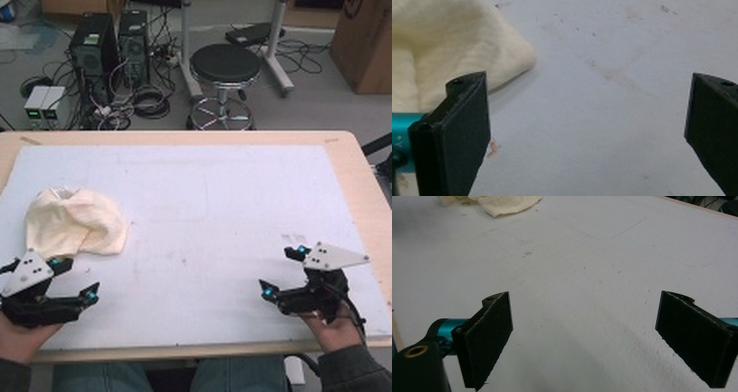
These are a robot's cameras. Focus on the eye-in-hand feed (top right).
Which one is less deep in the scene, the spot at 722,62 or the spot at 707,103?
spot at 707,103
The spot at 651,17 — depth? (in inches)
10.2
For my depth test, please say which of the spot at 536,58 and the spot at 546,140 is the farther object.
spot at 536,58
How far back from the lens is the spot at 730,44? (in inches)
9.6
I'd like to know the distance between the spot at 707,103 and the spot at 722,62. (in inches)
6.2
